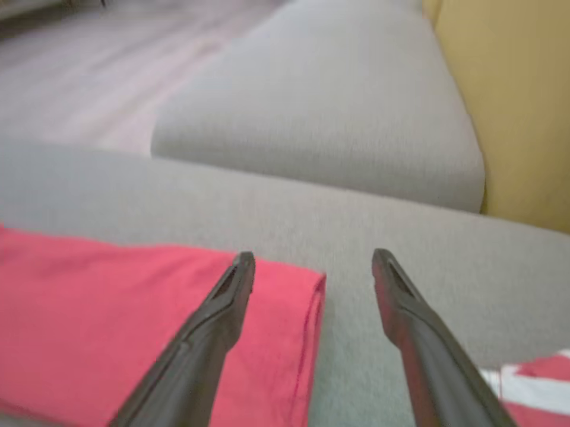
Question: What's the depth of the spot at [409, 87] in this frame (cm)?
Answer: 54.5 centimetres from the camera.

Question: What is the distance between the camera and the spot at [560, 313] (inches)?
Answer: That's 7.9 inches.

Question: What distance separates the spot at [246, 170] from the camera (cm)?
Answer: About 45.9 centimetres.

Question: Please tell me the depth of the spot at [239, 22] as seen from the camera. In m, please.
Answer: Around 2.199 metres.

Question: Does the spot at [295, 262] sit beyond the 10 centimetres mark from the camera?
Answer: yes

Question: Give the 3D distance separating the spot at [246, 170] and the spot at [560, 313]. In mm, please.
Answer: Roughly 402 millimetres.

